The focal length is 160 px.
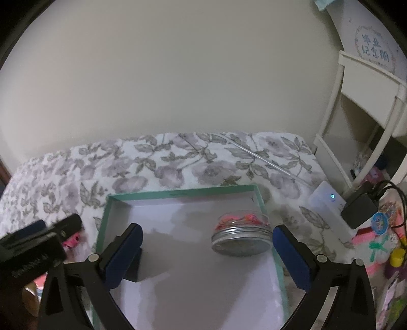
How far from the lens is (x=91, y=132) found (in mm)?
353

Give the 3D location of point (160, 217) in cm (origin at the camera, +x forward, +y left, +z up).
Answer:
(21.8, 6.8, -5.8)

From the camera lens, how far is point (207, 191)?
22.4 centimetres

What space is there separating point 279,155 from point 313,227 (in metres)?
0.169

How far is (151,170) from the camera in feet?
0.932

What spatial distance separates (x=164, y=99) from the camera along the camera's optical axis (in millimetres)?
315

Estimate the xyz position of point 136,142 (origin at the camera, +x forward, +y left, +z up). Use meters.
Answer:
(0.345, 0.169, 0.088)

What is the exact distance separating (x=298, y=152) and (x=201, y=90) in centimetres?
26.3

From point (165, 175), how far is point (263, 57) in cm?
32.3

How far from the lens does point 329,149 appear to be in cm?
32.2

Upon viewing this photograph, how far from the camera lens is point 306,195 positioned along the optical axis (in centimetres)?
24.1

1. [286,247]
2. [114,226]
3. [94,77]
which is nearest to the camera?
[286,247]

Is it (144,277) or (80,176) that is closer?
(144,277)

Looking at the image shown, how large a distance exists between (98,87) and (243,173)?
0.401 m

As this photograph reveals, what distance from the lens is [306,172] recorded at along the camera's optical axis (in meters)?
0.278

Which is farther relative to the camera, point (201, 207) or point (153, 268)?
point (201, 207)

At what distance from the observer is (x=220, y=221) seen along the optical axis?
169mm
